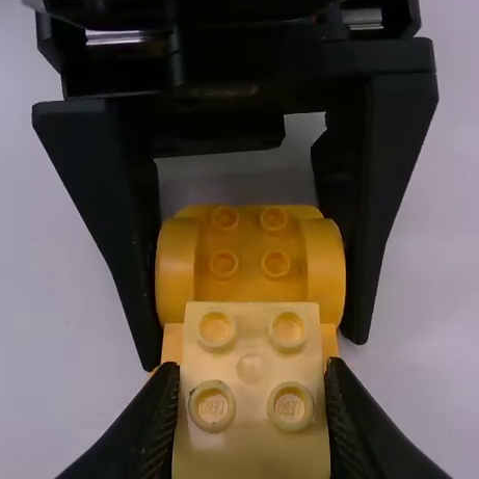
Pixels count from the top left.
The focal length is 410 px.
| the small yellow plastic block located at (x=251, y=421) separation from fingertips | 1 centimeter |
